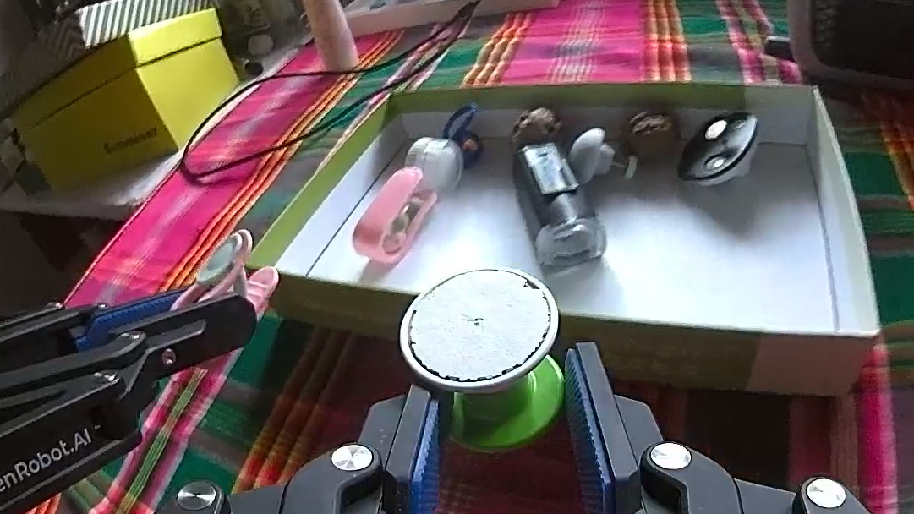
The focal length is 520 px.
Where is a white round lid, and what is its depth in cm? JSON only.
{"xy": [481, 330], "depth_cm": 10.7}
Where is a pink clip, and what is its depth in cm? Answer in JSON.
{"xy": [402, 207], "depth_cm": 23.4}
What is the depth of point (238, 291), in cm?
16.0
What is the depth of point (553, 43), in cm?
38.7
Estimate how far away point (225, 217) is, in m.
0.31
